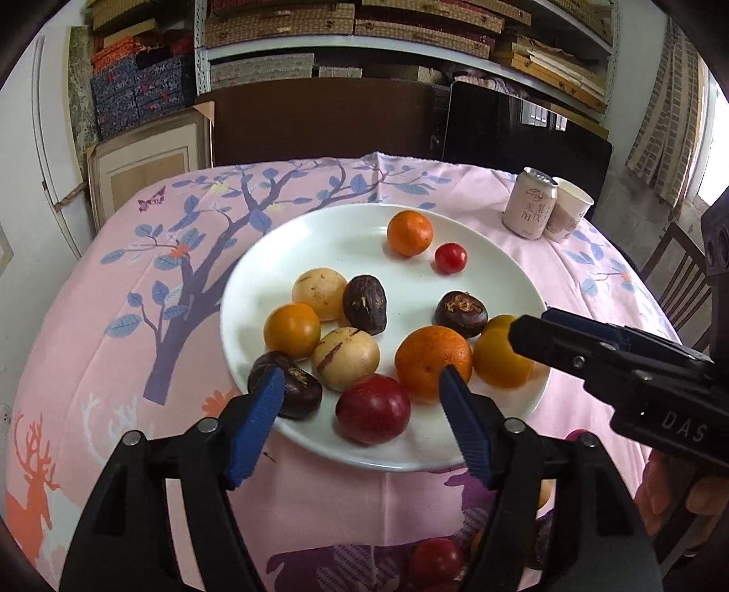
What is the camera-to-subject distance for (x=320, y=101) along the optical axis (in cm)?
80.2

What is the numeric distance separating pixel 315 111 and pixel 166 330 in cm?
93.7

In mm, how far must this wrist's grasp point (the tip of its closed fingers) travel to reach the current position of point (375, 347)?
39

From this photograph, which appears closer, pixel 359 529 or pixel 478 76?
pixel 359 529

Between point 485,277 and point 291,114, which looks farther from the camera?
point 291,114

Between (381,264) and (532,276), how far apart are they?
0.18m

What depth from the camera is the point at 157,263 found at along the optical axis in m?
0.25

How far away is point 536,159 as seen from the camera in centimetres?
88.6

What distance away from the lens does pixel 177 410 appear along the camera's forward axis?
0.15 m

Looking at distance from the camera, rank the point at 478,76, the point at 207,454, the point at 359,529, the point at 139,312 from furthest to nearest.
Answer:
the point at 478,76
the point at 139,312
the point at 359,529
the point at 207,454

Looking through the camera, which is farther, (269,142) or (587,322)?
(269,142)

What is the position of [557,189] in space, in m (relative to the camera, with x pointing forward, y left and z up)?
(0.289, -0.265, 0.150)

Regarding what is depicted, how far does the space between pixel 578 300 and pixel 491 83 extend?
1066 millimetres

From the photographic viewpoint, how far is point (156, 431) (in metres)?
0.14

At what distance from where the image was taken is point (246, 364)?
0.515 ft

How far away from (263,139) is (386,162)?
65.7cm

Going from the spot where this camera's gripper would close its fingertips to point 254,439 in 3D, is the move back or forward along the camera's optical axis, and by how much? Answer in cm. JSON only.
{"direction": "back", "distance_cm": 5.1}

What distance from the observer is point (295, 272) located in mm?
242

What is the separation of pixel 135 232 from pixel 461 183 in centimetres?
52.0

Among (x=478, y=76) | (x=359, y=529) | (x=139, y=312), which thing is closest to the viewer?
(x=359, y=529)

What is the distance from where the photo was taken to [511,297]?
227mm

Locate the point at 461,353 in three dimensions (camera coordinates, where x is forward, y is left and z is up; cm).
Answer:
(15.2, -5.8, -3.1)

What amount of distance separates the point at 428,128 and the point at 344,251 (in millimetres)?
914

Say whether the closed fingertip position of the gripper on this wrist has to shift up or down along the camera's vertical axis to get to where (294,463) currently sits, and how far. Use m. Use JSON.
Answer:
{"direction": "down", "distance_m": 0.062}

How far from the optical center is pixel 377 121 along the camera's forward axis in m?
0.87

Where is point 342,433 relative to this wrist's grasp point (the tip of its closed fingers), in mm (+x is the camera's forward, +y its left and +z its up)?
(17, 10, -42)

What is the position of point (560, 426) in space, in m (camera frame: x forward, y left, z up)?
(0.161, -0.155, -0.098)
